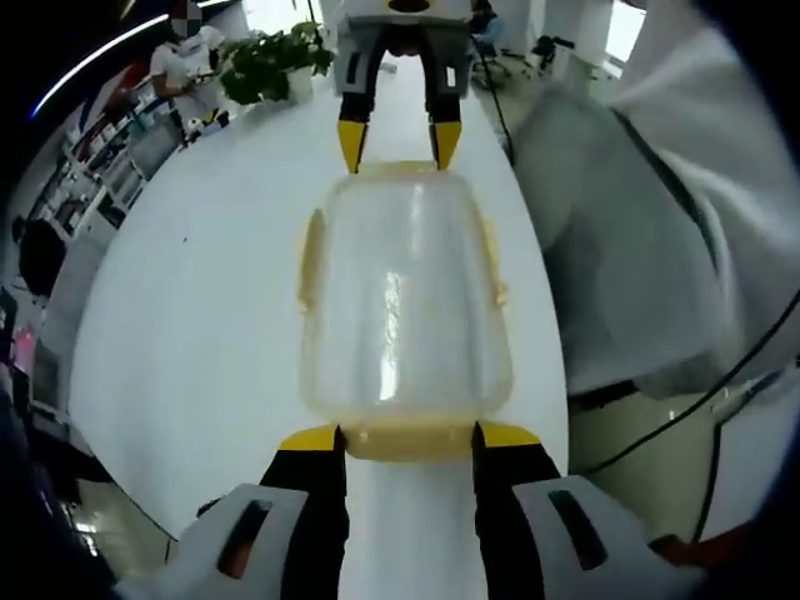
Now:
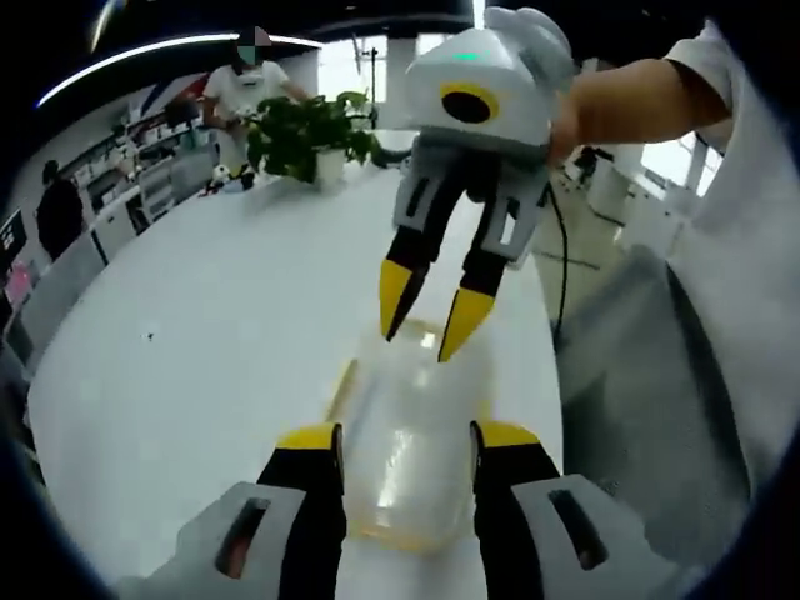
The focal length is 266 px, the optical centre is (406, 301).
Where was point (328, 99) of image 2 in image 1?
[285, 32]
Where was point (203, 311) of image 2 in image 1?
[228, 201]
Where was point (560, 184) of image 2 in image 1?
[521, 72]
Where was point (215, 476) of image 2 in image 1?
[270, 287]
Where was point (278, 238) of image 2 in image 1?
[273, 139]
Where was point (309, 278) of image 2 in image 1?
[310, 151]
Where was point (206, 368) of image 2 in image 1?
[246, 227]
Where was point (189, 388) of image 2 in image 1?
[234, 246]
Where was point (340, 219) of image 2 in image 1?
[321, 114]
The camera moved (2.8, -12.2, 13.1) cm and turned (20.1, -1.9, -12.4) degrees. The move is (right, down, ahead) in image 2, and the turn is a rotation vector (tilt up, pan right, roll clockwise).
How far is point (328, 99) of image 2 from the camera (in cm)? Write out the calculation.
Match in image 1: (285, 32)
Lens distortion: too large to triangulate
Estimated depth ≈ 53.4 cm
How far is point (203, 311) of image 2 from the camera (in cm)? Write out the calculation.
Match in image 1: (228, 201)
Lens distortion: too large to triangulate
Estimated depth ≈ 32.3 cm
